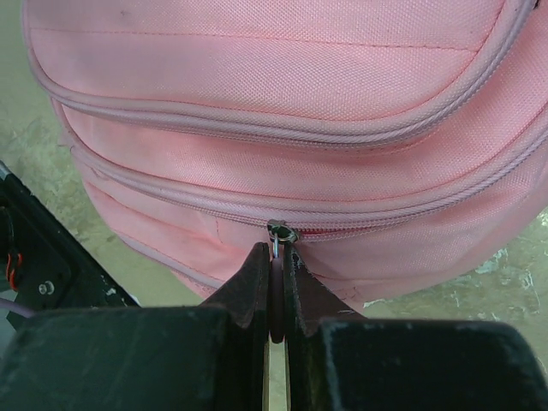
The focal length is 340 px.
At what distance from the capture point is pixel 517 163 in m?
0.113

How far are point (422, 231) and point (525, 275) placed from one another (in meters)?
0.107

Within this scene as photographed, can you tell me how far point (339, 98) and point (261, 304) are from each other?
7.1cm

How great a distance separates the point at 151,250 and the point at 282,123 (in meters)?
0.119

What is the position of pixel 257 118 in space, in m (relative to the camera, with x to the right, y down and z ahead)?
(-0.008, -0.033, 0.121)

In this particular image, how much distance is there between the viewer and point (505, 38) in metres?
0.098

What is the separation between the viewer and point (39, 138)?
321mm

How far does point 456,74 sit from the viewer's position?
0.103 m

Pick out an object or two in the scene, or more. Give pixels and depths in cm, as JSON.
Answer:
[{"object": "slider", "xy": [282, 232], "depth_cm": 13.4}]

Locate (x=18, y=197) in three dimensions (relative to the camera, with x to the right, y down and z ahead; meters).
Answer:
(-0.263, -0.014, 0.333)

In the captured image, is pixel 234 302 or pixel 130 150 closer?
pixel 234 302

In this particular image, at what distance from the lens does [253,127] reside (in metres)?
0.123

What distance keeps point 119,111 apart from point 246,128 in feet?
0.210

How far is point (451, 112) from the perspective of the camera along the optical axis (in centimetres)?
10.6

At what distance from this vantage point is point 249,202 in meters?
0.138

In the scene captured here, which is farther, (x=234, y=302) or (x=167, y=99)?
(x=167, y=99)

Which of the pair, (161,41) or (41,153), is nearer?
(161,41)

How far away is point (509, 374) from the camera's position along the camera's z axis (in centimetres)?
3.0
